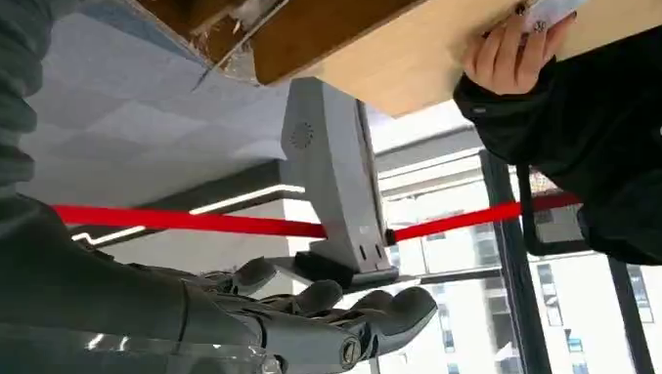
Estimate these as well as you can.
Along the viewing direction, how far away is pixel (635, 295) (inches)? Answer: I'd say 115 inches.
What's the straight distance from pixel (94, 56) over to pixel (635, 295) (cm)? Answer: About 352 centimetres.
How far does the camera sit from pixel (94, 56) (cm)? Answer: That's 169 centimetres.
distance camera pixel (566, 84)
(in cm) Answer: Pixel (566, 84) sits about 65 centimetres away.
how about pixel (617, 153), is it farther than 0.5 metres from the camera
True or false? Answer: True.
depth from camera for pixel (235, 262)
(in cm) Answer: It's roughly 368 centimetres from the lens.
